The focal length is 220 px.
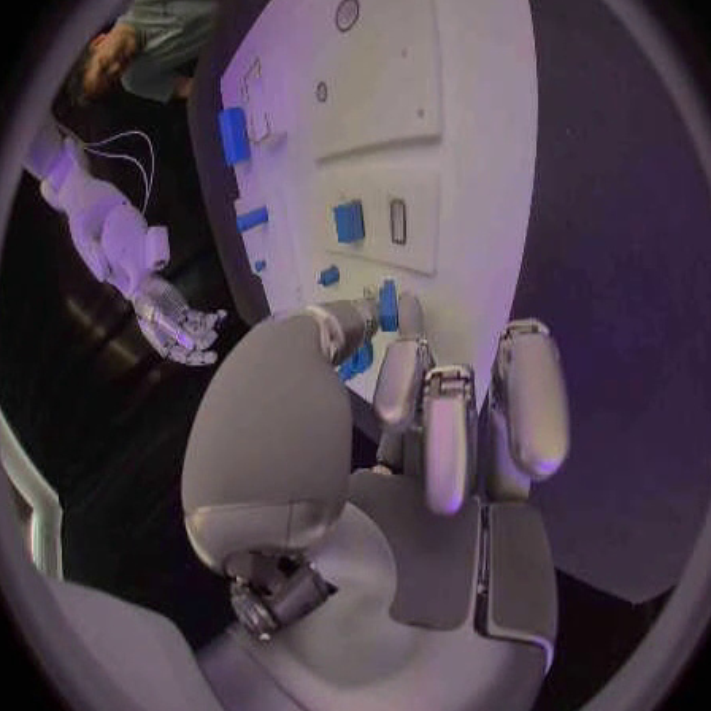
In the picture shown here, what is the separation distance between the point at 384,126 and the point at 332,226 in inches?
3.35

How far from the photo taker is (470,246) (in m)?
0.108

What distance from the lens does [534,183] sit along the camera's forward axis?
6.9 centimetres

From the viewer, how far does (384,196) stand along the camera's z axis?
0.125 m

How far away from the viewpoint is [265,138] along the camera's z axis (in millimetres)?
157

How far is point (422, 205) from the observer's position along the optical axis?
112 mm

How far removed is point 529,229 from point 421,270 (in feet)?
0.233

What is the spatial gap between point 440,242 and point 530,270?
0.057 metres

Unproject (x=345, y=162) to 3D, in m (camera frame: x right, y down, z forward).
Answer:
(-0.009, -0.117, 0.137)

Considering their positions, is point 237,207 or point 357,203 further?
point 237,207

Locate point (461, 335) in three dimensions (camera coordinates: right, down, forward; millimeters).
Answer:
(75, -11, 141)

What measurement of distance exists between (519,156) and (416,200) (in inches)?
2.48

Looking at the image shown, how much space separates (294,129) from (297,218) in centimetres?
7.4

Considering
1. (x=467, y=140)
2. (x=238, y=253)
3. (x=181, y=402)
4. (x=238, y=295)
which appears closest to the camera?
(x=467, y=140)

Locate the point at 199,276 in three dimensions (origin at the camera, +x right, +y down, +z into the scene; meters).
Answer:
(-0.896, -0.349, 1.006)

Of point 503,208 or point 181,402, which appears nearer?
point 503,208

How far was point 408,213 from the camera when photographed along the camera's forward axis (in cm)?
12.1

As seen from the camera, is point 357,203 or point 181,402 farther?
point 181,402

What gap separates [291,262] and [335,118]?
0.155 meters

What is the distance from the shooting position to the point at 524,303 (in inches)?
3.95

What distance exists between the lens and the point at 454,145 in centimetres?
8.6

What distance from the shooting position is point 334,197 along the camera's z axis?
15.7 cm

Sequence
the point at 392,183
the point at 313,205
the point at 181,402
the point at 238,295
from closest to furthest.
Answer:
the point at 392,183 → the point at 313,205 → the point at 238,295 → the point at 181,402
